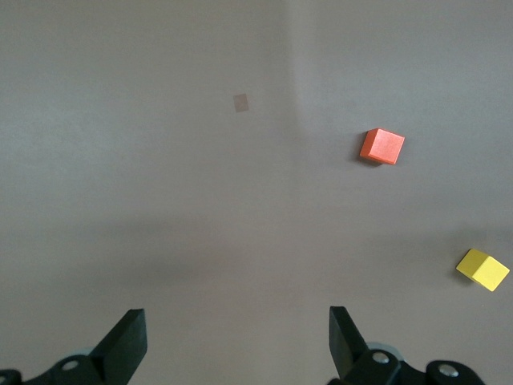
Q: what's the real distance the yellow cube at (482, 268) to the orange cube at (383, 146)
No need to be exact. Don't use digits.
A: eleven inches
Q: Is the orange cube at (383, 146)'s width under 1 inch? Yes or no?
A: no
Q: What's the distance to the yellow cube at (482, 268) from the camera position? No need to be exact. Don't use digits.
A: twenty-two inches
